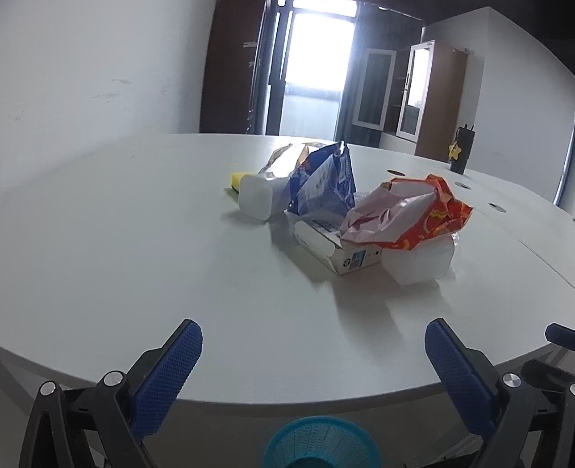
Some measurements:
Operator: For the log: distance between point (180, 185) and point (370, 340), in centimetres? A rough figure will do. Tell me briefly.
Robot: Best guess: 44 centimeters.
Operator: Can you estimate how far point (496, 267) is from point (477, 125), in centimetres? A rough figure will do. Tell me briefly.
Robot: Estimated: 233 centimeters.
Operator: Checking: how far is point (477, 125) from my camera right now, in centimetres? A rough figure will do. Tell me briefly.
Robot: About 190 centimeters.
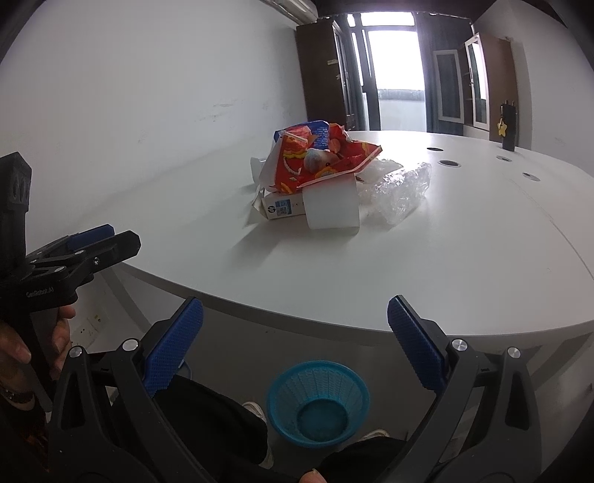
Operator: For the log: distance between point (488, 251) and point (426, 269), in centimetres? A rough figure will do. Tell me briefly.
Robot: Best guess: 9 centimeters.
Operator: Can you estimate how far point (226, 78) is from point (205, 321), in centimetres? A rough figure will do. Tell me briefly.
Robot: Estimated: 143 centimeters.
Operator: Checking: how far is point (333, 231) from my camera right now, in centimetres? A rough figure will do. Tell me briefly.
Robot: About 26 centimeters.
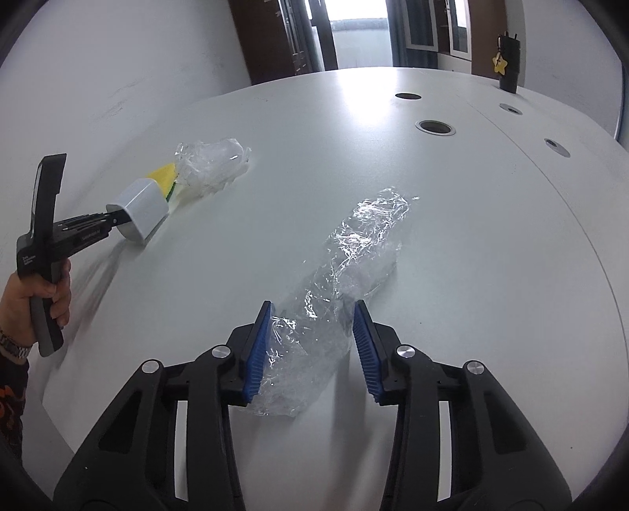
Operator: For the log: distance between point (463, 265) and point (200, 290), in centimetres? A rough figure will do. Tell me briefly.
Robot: Best guess: 21 centimeters.
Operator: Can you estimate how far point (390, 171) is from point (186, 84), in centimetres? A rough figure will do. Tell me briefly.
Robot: Estimated: 149 centimeters.
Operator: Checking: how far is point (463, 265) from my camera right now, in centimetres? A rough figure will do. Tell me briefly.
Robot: About 15 centimeters.
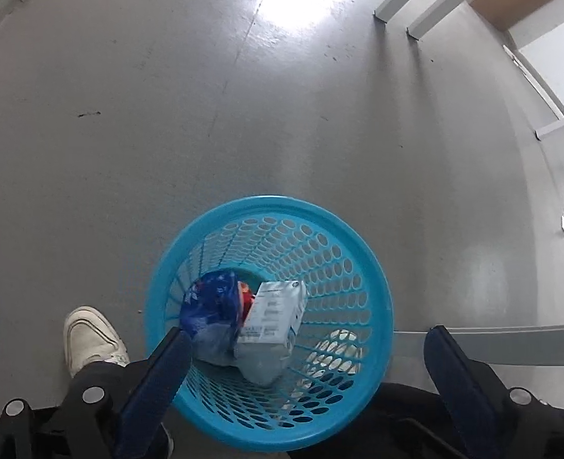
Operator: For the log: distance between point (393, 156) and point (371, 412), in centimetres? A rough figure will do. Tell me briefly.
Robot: Best guess: 60 centimeters.
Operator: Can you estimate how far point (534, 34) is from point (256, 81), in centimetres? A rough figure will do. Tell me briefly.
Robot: Estimated: 211 centimeters.
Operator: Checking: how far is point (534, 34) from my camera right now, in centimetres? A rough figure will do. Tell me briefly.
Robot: About 131 centimeters.
